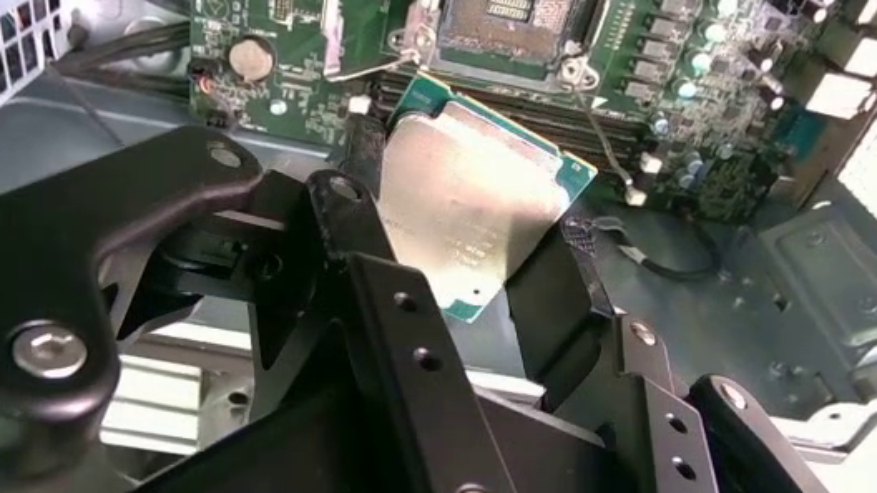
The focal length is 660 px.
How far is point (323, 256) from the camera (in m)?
0.10
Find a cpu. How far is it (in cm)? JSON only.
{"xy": [472, 200], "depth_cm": 14.3}
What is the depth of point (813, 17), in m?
0.28
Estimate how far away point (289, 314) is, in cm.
10.6
